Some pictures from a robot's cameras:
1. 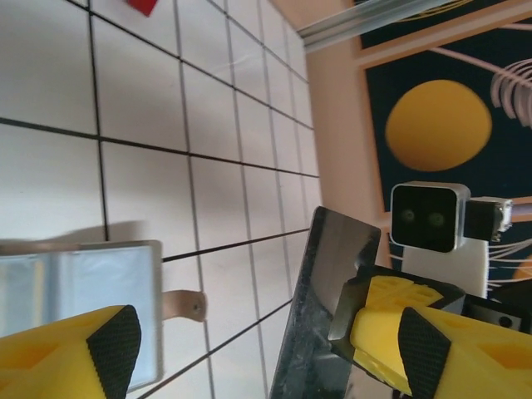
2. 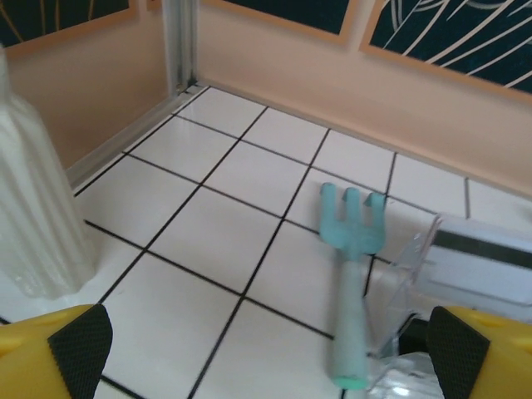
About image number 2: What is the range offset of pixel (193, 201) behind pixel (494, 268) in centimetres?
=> 13.2 cm
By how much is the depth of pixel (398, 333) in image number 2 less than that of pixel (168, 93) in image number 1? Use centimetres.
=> 10.1 cm
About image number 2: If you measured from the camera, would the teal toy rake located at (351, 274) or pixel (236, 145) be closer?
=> The teal toy rake located at (351, 274)
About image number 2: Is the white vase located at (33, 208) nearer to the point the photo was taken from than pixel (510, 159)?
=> Yes
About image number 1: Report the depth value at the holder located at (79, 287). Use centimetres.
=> 20.7 cm
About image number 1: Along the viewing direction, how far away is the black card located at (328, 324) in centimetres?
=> 14.1 cm
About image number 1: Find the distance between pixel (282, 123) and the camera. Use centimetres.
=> 55.1 cm
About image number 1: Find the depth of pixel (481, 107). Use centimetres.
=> 60.3 cm
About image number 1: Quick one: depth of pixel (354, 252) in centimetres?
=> 14.4 cm
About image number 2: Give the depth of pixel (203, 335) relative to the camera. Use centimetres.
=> 25.4 cm
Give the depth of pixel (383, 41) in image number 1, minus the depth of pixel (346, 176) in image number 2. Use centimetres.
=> 27.0 cm
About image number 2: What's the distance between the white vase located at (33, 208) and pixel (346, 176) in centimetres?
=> 32.8 cm
